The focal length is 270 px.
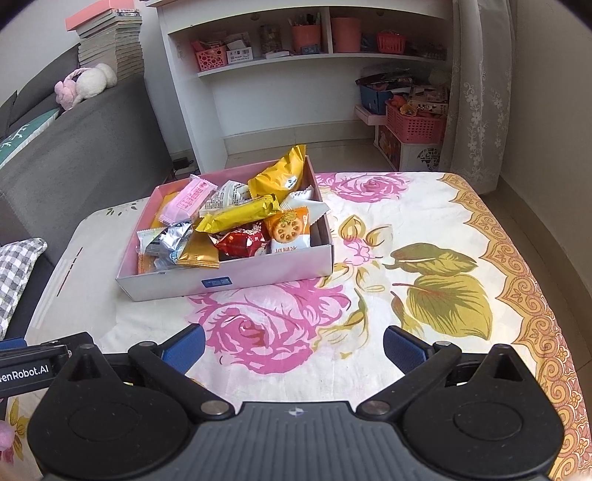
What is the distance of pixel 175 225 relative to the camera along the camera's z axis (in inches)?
11.40

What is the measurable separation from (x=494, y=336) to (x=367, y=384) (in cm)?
14.6

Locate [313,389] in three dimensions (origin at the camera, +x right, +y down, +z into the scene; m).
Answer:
(0.014, 0.110, 0.219)

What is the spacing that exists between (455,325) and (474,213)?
201mm

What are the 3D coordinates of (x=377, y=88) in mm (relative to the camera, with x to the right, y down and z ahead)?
(306, -661, 869)

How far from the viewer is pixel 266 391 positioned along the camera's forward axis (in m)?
0.221

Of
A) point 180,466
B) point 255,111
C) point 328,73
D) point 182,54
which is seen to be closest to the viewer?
point 180,466

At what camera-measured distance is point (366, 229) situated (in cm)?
34.4

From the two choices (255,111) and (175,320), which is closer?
(175,320)

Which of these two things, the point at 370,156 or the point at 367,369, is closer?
the point at 367,369

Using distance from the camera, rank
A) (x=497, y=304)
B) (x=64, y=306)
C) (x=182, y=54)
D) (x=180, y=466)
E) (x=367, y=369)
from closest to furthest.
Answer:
(x=180, y=466) → (x=367, y=369) → (x=497, y=304) → (x=64, y=306) → (x=182, y=54)

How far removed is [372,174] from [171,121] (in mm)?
995

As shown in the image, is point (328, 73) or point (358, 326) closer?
point (358, 326)

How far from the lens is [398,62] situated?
85.4 cm

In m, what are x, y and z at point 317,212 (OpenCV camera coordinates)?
(0.022, -0.053, 0.294)

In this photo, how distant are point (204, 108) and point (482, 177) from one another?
100.1cm

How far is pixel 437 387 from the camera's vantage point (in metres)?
0.067

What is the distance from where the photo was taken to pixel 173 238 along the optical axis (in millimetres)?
281

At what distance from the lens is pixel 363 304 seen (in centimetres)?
27.1

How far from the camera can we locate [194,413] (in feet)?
0.175

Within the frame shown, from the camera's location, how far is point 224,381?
23.0 cm

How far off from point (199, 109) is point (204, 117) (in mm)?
57

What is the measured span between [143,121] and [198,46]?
1.159 feet
